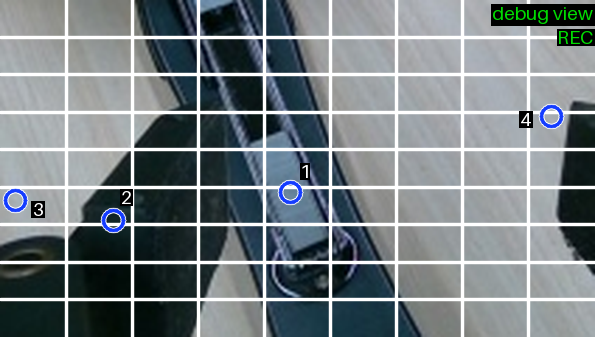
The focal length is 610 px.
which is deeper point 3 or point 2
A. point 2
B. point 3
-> B. point 3
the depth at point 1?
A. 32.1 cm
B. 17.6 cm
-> B. 17.6 cm
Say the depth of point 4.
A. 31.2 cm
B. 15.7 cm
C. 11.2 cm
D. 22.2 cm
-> D. 22.2 cm
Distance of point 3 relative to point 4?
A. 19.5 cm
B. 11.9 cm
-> A. 19.5 cm
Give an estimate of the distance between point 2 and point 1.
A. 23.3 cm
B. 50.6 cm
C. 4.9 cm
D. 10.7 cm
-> D. 10.7 cm
